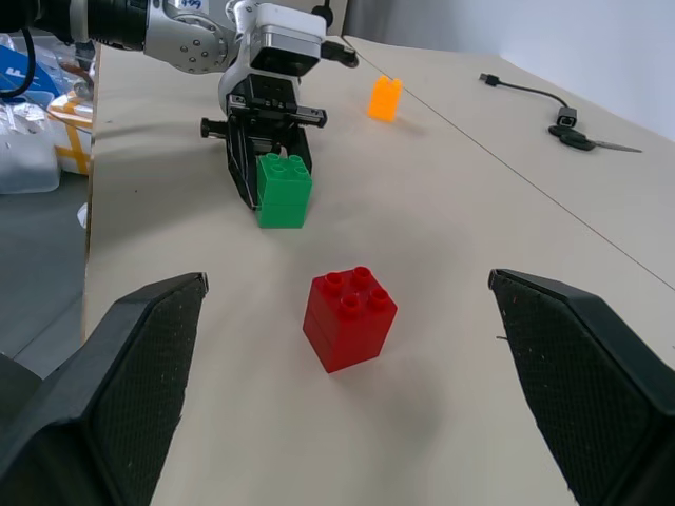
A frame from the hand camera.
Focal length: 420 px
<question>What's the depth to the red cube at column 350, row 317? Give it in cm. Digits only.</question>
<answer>18.8</answer>
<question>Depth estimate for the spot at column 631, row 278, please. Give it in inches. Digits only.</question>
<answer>12.6</answer>
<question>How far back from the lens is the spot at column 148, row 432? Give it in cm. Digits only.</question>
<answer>6.9</answer>
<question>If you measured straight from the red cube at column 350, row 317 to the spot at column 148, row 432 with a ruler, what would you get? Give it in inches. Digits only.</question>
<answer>4.9</answer>
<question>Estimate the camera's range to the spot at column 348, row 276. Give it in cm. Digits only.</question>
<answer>20.8</answer>
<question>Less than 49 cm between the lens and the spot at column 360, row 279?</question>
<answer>Yep.</answer>
